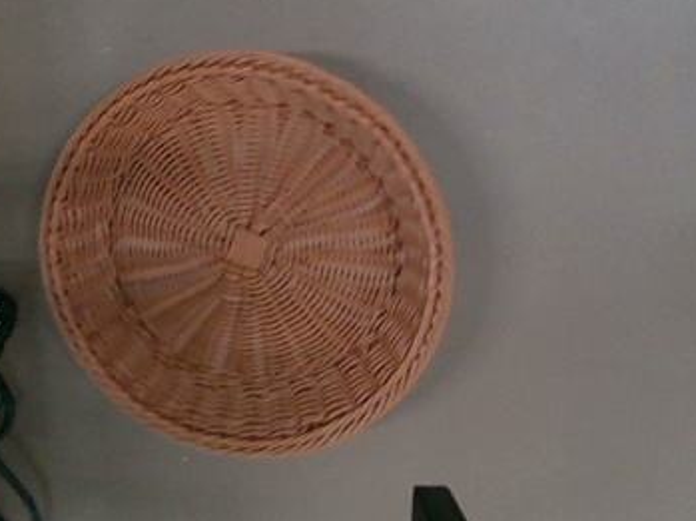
| the woven basket located at x=248, y=266 width, estimated (centimeters) | 29 |
